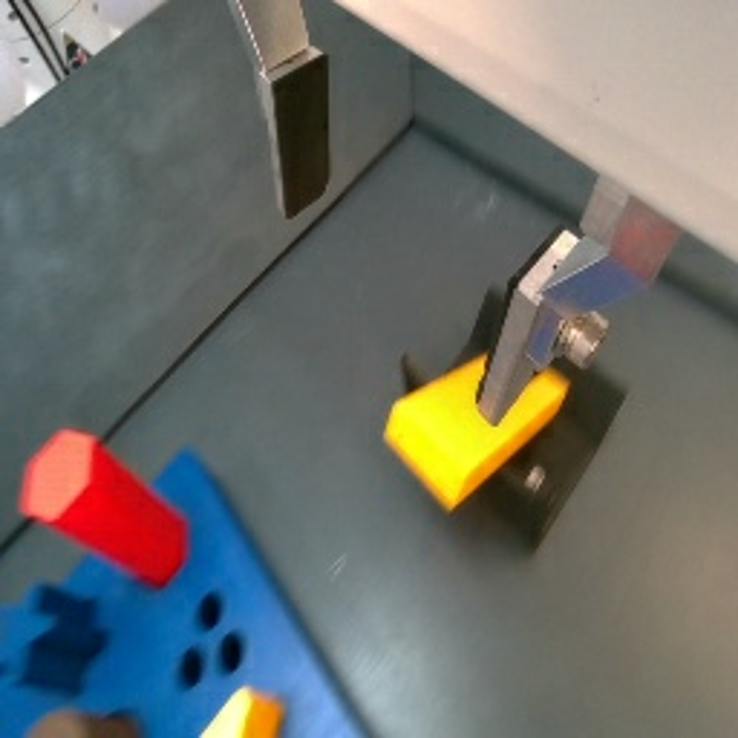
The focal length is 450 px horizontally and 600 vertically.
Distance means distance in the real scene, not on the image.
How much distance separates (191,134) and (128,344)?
167mm

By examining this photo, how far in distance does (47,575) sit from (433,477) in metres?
0.35

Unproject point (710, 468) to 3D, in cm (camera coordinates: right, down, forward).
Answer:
(25.3, 5.2, 32.3)

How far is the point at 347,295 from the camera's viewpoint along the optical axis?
453 millimetres

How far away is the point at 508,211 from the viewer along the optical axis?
45.9cm

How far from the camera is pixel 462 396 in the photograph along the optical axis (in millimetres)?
288

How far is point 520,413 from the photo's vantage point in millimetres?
296

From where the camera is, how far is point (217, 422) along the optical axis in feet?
1.38

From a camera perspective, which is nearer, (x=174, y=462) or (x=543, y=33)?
(x=543, y=33)

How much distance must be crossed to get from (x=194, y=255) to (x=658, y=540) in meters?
0.43

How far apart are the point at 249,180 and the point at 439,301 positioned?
0.713 ft

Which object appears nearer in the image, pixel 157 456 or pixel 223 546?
pixel 223 546

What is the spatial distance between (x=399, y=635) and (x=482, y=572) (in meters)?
0.07

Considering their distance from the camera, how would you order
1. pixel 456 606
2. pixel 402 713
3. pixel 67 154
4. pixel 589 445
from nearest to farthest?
1. pixel 402 713
2. pixel 456 606
3. pixel 589 445
4. pixel 67 154

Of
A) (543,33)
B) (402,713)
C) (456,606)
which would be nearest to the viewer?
(543,33)

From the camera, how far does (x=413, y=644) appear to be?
12.27 inches

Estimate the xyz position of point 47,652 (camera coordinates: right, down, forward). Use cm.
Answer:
(-18.8, 12.6, 26.8)

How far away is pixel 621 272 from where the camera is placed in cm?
9.3

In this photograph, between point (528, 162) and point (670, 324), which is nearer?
point (670, 324)

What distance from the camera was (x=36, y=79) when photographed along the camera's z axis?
1.744 feet

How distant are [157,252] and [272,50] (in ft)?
1.12

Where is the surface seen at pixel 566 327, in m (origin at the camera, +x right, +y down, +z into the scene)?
(0.049, -0.008, 0.107)

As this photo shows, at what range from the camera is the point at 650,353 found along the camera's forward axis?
14.47 inches
